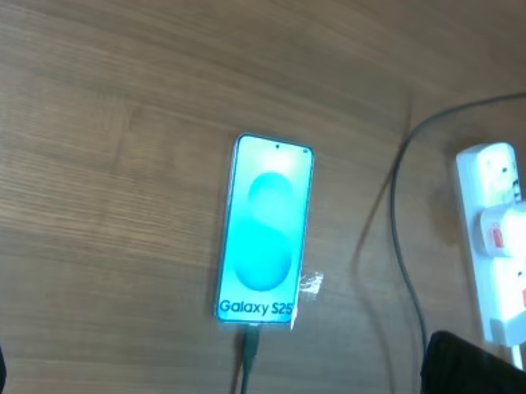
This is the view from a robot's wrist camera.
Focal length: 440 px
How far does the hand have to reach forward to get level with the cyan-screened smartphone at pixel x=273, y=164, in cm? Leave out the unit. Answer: 25.4
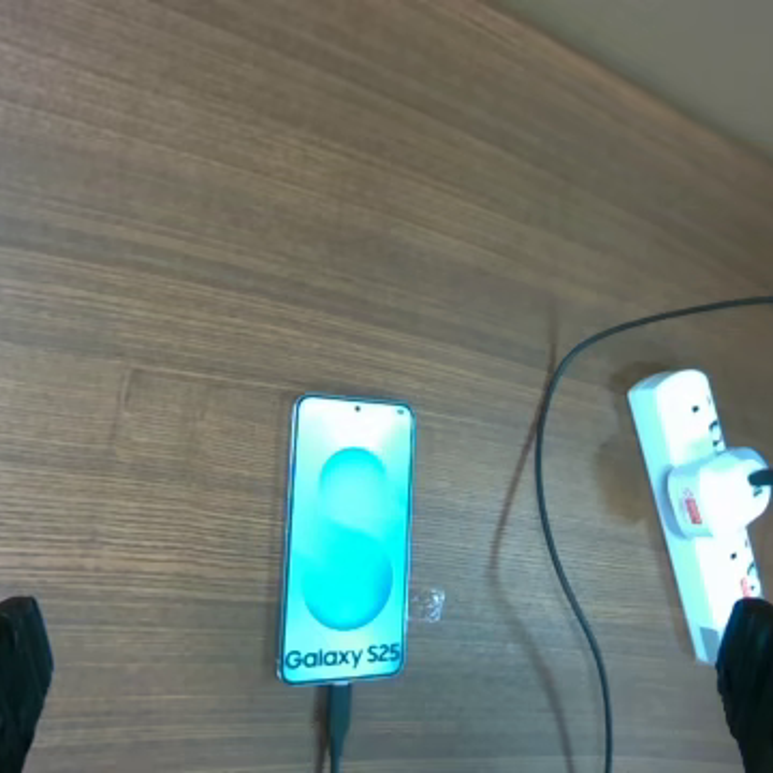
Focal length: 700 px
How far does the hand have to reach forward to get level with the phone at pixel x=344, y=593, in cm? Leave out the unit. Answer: 20.7
